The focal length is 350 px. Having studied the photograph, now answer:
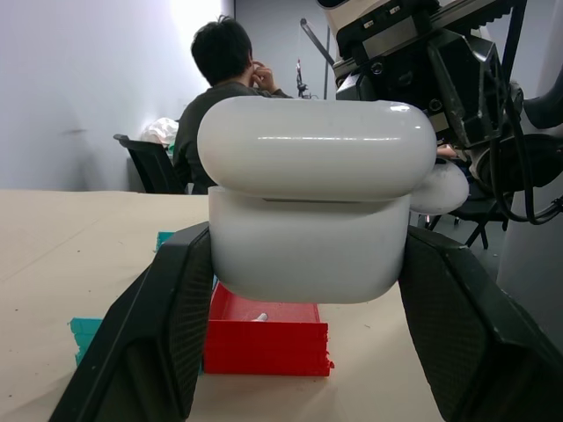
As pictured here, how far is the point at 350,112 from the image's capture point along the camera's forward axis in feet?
0.249

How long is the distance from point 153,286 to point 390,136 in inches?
2.24

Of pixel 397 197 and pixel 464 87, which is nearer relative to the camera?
pixel 397 197

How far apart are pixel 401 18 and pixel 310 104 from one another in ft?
0.289

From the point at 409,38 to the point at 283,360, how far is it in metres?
0.197

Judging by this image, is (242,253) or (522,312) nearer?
(522,312)

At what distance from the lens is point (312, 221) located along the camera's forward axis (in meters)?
0.082

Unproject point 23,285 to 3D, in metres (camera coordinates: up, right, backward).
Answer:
(-0.075, -0.261, -0.346)

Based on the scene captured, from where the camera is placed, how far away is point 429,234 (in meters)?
0.087

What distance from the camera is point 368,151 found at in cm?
7.3

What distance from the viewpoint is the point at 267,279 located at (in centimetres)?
8.5

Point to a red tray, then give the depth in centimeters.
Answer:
[263,338], 22.1 centimeters

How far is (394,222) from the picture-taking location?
8.3 centimetres

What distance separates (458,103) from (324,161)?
0.077 m

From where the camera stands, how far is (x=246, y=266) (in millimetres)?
85

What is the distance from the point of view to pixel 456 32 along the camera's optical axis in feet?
0.416

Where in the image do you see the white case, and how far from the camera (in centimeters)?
(310, 198), 7.9 centimeters

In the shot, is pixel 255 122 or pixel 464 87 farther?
pixel 464 87

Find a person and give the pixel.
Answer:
[220, 98]

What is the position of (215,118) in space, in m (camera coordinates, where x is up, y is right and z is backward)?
(0.021, -0.015, -0.078)
